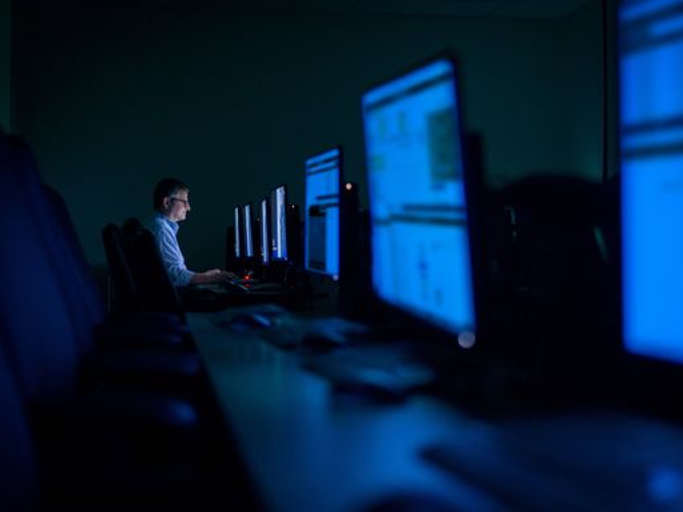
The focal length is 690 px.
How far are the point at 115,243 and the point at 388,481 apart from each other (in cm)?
235

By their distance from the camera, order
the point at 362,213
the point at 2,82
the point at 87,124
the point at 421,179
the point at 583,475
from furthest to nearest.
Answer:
the point at 87,124 → the point at 2,82 → the point at 362,213 → the point at 421,179 → the point at 583,475

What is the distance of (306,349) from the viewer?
1.53 metres

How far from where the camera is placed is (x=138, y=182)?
5.44m

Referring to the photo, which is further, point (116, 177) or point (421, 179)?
point (116, 177)

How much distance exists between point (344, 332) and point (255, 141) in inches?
166

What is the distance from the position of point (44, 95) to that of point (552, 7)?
13.7ft

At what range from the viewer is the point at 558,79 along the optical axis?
6.27 m

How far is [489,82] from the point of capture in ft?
19.9

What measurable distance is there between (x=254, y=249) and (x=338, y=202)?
2.15 m

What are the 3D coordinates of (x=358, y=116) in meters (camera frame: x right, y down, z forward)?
(0.15, -1.18, 5.85)

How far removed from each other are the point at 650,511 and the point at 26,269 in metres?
1.04

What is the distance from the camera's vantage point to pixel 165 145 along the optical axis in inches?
216

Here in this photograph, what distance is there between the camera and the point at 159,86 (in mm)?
5472

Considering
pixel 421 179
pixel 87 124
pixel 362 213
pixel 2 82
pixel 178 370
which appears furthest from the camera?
pixel 87 124

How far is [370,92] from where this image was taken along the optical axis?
1500mm

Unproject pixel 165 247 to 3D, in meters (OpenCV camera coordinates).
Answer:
(-1.04, -0.05, 4.09)

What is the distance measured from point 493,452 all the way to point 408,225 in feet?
2.14

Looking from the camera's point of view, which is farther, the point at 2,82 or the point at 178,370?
the point at 2,82

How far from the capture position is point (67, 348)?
1.46m

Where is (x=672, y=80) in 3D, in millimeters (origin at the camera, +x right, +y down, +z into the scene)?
(369, -195, 759)

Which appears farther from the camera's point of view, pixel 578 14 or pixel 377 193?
pixel 578 14

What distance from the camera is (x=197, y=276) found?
382 cm
